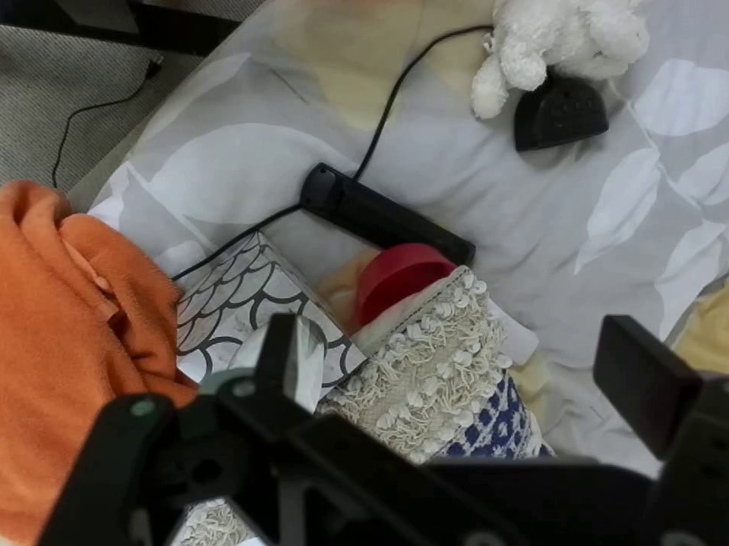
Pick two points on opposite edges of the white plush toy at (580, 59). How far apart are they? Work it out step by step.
Physical size ≈ 15.4 cm
Opposite edges: (485, 59), (638, 59)
Apparent size = 638 − 485 = 153 px
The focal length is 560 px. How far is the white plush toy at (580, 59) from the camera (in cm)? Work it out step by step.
Depth = focal length × physical size / apparent size = 560 × 15.4 / 153 = 56.4 cm
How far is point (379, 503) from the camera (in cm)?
7.7
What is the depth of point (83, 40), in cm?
108.8
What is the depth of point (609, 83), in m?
0.619
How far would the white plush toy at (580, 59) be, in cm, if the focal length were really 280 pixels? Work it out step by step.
Depth = focal length × physical size / apparent size = 280 × 15.4 / 153 = 28.2 cm
